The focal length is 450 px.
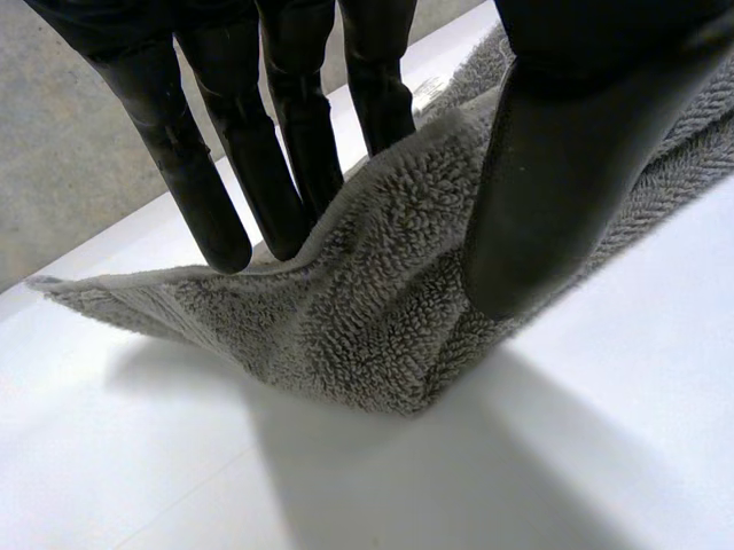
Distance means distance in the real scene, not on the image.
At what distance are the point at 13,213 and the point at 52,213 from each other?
0.132ft

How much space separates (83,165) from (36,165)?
0.163 ft

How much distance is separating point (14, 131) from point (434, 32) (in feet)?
1.914

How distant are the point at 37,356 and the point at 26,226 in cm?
33.4

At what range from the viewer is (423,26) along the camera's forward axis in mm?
695

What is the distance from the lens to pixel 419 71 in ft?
1.819

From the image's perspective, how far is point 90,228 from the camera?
0.595m

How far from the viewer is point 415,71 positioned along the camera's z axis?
559 millimetres

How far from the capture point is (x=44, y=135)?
54.1cm

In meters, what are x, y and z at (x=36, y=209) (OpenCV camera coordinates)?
(-0.419, -0.088, 0.563)

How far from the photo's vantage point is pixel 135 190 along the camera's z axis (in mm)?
603

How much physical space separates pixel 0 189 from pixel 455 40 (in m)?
0.605

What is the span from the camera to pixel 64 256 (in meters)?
0.582

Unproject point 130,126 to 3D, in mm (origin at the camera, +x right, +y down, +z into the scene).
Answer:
(-307, -197, 577)

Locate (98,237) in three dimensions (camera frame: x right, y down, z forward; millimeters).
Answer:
(-353, -54, 584)

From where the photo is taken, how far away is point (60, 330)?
34.0 centimetres

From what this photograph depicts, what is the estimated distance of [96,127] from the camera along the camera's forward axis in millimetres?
560

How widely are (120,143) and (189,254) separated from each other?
297 millimetres
